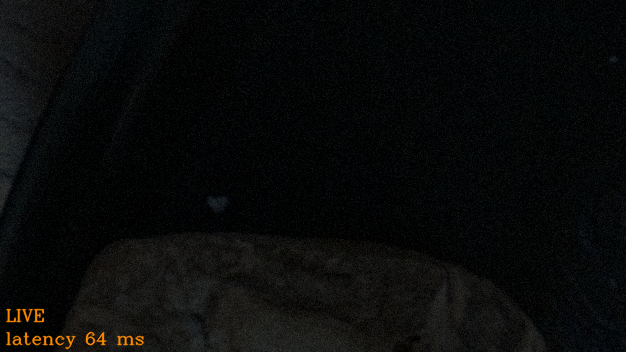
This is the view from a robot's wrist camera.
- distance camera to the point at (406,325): 84 mm
